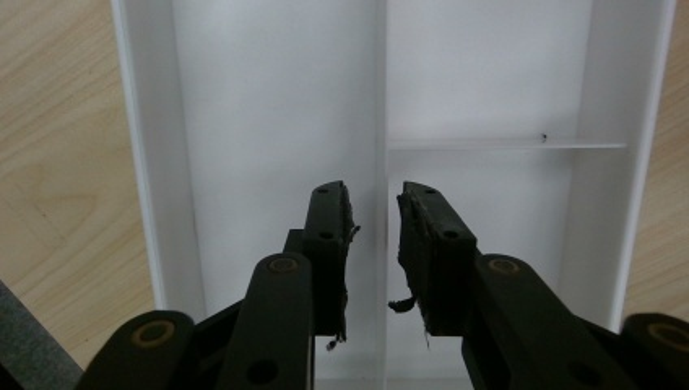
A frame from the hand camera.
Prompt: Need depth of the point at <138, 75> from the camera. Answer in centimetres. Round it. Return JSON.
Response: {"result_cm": 11}

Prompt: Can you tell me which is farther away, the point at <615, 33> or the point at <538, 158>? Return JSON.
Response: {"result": "point at <538, 158>"}

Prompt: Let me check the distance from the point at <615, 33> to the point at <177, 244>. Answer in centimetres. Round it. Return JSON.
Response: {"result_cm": 16}

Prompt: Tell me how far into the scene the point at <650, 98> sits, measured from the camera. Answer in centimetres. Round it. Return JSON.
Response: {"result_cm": 10}

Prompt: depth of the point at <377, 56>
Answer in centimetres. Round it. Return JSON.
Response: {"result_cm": 13}

